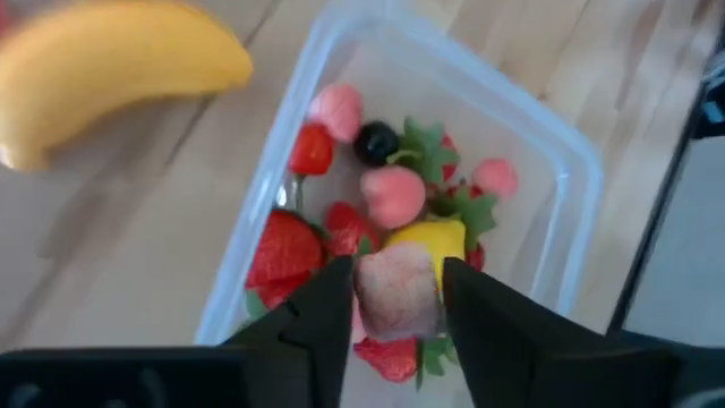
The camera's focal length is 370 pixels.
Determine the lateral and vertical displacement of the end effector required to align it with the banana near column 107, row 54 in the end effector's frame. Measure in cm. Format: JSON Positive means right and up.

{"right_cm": -10.1, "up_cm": 6.2}

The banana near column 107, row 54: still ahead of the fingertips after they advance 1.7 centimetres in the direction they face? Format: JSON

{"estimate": true}

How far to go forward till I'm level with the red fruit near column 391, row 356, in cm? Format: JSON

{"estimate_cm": 5.7}

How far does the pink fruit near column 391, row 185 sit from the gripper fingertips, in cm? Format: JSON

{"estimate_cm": 8.0}

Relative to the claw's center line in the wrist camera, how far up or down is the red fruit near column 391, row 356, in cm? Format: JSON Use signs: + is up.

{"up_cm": -8.2}

